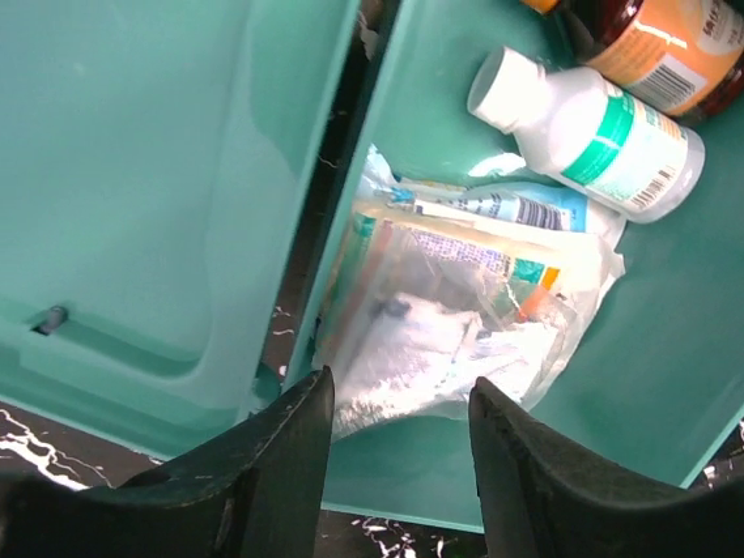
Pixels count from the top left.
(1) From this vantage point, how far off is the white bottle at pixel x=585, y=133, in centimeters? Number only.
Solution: 20.2
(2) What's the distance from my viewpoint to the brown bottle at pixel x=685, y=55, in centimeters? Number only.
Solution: 19.2
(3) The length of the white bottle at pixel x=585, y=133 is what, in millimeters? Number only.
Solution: 103
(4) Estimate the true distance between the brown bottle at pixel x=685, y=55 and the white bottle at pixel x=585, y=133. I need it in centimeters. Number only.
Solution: 4.5
